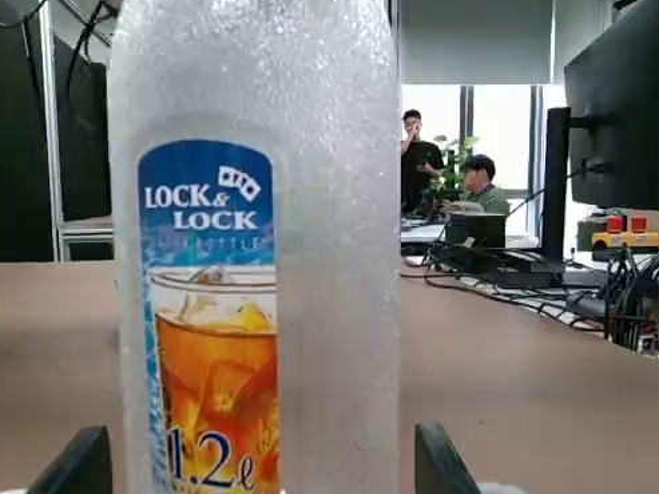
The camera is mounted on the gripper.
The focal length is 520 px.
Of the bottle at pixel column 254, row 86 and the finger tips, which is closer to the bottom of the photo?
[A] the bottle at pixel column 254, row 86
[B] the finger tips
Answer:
[B] the finger tips
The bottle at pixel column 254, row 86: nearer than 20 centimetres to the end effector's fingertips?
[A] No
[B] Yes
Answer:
[B] Yes
